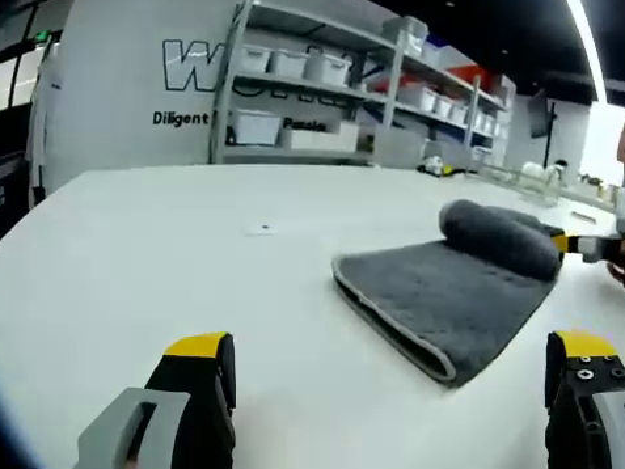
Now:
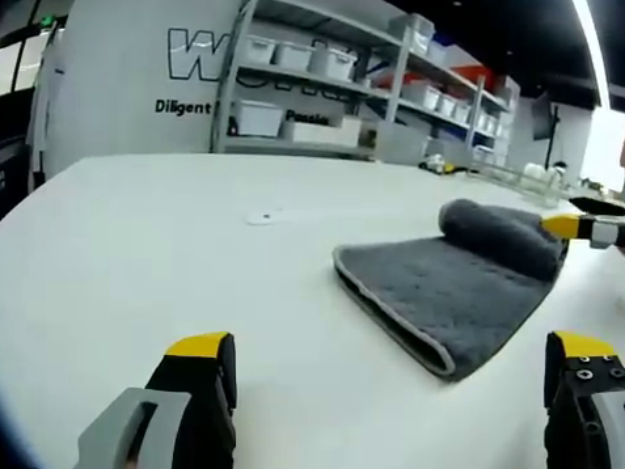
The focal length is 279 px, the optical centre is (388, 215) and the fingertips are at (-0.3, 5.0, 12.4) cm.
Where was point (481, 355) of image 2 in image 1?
[482, 360]
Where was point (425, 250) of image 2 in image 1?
[425, 256]
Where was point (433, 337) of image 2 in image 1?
[433, 344]
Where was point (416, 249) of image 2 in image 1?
[415, 255]
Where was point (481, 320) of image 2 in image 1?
[481, 324]
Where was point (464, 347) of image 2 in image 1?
[464, 353]
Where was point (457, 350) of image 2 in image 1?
[457, 355]
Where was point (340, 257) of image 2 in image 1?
[339, 267]
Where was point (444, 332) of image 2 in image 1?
[444, 337]
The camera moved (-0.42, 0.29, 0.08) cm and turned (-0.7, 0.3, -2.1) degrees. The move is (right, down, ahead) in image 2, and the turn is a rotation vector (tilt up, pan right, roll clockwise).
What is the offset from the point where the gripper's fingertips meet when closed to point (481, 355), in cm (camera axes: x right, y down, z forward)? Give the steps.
Same point in image 1: (482, 360)
Lens distortion: too large to triangulate
Estimated depth: about 16.7 cm
Right of the camera: about 6.5 cm
Down from the camera: about 9.7 cm
Offset = (right, down, depth) - fingertips = (6.5, 9.7, 16.7) - (-0.3, 5.0, 12.4) = (6.8, 4.7, 4.3) cm
Between the fingers? no
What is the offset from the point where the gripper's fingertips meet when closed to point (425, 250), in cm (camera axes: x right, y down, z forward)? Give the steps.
Same point in image 1: (425, 256)
Lens distortion: small
Without the rotation = (425, 256) rotated by (0.7, -0.3, 2.1) degrees = (422, 254)
Parallax in y = 254 - 250 = 4 px, too small to triangulate
Estimated depth: about 32.6 cm
Right of the camera = (x - centre x) * depth / focal length = (425 - 388) * 32.6 / 279 = 4.3 cm
Down from the camera = (y - centre y) * depth / focal length = (250 - 215) * 32.6 / 279 = 4.1 cm
Offset = (right, down, depth) - fingertips = (4.3, 4.1, 32.6) - (-0.3, 5.0, 12.4) = (4.6, -0.9, 20.2) cm
Between the fingers? no
